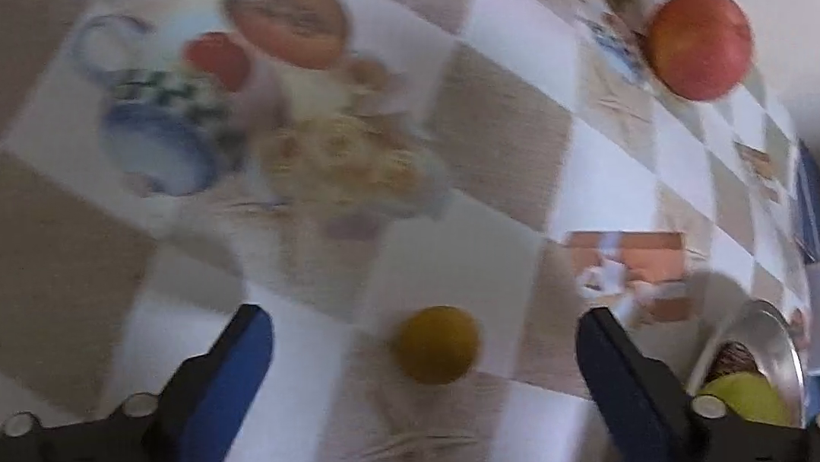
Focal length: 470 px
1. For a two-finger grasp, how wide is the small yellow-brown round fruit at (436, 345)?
2.8 cm
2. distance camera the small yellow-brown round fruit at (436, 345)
13.6 cm
